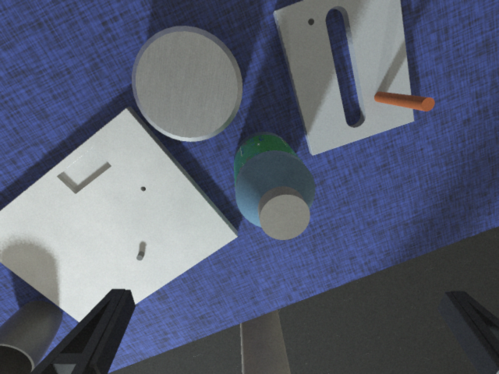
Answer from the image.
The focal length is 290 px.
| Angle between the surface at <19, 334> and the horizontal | 89° |
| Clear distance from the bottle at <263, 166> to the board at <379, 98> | 0.7 in |
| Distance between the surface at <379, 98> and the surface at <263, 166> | 5.2 in |
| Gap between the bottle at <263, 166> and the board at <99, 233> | 1.5 in |
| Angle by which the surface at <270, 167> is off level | 57° |
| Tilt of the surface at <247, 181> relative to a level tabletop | 57° |
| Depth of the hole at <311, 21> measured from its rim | 0.2 in |
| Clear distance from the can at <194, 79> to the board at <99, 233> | 0.5 in |
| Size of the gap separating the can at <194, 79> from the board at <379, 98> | 1.6 in |
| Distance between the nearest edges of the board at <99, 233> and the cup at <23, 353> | 0.5 in |
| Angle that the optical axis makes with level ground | 68° |
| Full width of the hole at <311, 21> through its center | 0.2 in |
